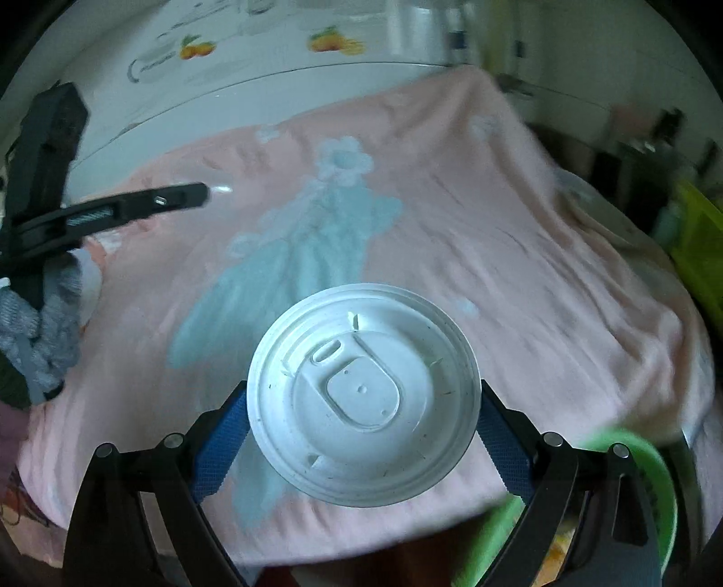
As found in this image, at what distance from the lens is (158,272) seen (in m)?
0.332

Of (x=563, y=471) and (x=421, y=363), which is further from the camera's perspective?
(x=421, y=363)

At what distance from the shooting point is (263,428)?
94 mm

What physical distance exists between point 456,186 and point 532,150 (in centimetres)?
17.2

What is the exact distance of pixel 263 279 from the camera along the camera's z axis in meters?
0.297

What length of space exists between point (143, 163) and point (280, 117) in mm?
274

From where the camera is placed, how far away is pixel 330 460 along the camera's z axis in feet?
0.305

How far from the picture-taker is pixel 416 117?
39.0cm

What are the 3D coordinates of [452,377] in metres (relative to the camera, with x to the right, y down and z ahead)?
(0.036, 0.028, 0.104)

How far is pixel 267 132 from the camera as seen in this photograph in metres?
0.384

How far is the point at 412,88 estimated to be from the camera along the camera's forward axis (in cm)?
37.5

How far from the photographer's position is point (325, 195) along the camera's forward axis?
42.6 cm

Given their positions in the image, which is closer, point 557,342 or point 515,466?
point 515,466

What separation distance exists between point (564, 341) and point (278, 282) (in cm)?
29.5

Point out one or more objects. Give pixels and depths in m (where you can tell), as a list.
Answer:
- green bin (666, 503)
- grey knit glove (45, 325)
- pink blanket (497, 249): 0.299 m
- white lid (364, 393): 0.106 m

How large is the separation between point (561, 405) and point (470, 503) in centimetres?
10.3

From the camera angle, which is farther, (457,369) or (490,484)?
(490,484)

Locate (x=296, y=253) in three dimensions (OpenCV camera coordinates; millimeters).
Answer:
(-78, -65, 325)
